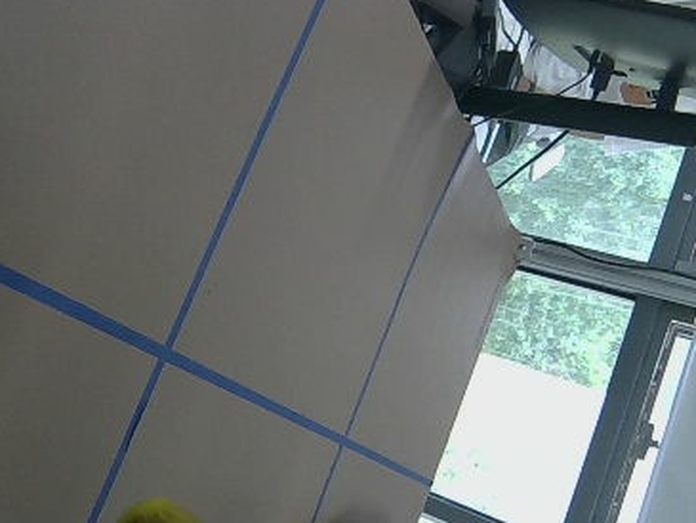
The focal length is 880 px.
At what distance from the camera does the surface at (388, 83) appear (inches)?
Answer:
33.8
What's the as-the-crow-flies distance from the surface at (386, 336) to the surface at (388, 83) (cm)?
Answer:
31.0
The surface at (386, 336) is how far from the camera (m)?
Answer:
1.029
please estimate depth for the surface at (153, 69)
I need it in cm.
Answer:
55.3
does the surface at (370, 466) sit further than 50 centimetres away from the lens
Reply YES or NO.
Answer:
YES.
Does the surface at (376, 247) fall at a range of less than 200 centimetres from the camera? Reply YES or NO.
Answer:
YES.
